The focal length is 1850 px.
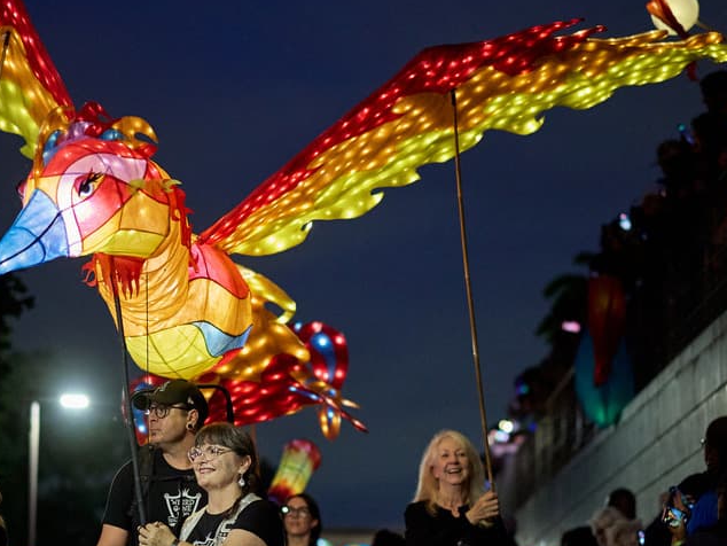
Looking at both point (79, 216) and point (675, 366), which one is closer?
point (79, 216)

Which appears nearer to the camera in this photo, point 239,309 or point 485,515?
point 485,515

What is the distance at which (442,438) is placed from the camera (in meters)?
9.00

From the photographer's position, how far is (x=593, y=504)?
23948 mm

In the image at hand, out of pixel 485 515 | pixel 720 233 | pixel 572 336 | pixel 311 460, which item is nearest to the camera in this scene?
pixel 485 515

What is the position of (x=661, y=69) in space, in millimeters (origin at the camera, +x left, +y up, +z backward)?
(-1776, 1213, -11186)

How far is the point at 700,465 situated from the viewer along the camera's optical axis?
592 inches

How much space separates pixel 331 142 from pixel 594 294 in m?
9.18

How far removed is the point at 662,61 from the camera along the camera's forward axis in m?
11.2

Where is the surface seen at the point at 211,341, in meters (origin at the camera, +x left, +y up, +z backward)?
(0.90, -0.41, -11.00)

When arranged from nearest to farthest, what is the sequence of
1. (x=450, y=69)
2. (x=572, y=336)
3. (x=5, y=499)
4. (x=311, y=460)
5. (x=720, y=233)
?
(x=450, y=69) < (x=720, y=233) < (x=311, y=460) < (x=572, y=336) < (x=5, y=499)

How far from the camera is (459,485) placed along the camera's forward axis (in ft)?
29.1

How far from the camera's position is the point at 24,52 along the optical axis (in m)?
10.9

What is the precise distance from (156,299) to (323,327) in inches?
166

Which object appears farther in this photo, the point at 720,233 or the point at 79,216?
the point at 720,233

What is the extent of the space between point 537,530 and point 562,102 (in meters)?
24.4

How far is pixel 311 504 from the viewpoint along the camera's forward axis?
1333 centimetres

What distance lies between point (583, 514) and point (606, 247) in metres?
6.61

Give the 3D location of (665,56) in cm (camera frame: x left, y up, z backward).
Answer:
(-180, 128, -1115)

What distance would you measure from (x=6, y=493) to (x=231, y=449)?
63.2 meters

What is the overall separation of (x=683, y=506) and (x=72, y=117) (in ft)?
13.2

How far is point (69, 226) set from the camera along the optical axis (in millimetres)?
9935

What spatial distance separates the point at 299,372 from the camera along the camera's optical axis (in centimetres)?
1269
